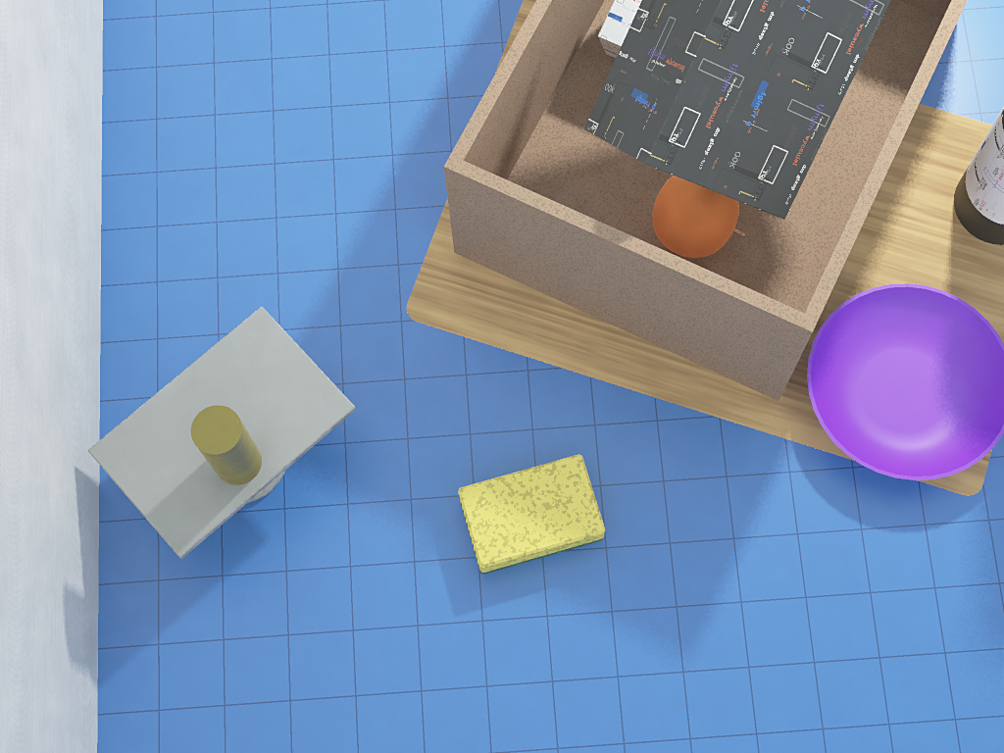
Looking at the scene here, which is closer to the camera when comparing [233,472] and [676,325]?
[233,472]

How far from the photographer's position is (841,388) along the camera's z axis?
132.6cm

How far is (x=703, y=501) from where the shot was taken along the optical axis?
130.6 cm

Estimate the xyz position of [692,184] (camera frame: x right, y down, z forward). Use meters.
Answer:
(0.155, -0.155, 1.309)

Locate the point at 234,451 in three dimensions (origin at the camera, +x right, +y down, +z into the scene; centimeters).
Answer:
(-19.1, 5.4, 115.5)

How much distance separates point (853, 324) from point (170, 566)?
1.939 feet

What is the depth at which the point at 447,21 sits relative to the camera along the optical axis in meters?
1.45

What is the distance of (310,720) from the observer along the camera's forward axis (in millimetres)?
1258

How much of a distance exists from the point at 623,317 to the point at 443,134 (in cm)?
23.8

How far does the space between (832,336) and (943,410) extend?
0.11 metres

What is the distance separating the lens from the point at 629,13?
53.26 inches

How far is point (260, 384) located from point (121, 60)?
1.230 feet

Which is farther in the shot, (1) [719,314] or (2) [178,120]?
(2) [178,120]

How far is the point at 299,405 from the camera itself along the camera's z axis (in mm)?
1248

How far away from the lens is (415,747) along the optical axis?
125.0 centimetres

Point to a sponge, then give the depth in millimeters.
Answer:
[531, 514], 1275 millimeters

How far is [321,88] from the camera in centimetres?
142.7

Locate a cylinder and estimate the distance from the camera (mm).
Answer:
[226,444], 1147 mm

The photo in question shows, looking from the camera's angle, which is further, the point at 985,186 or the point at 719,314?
the point at 985,186
